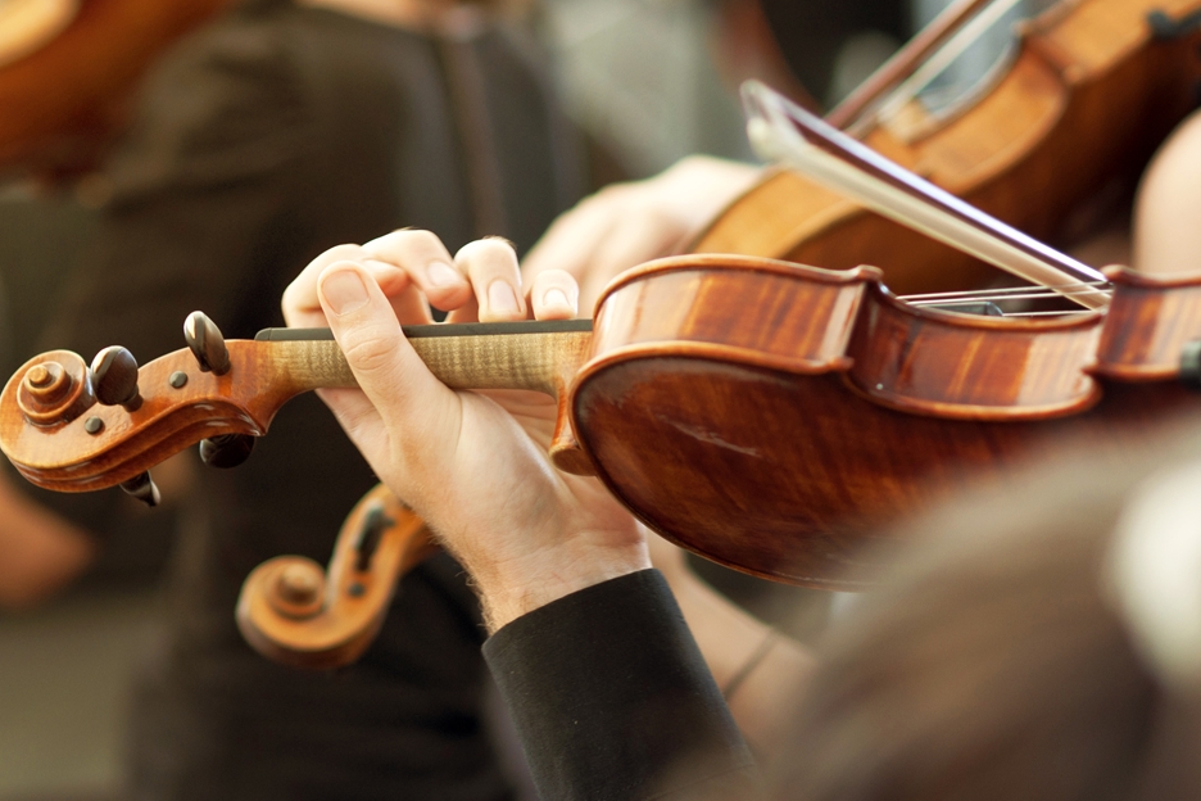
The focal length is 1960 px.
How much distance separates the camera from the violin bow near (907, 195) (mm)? It's roughly 804 millimeters from the lens.
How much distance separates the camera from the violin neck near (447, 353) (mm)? It's roughly 825 millimeters from the lens.
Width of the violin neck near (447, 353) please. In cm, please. I'd estimate 2.5 centimeters.
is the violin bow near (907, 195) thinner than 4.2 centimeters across yes
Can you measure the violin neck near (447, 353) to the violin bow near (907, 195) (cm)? Straight line: 20.2 centimeters.
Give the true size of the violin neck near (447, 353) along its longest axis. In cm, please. close to 13.4 centimeters
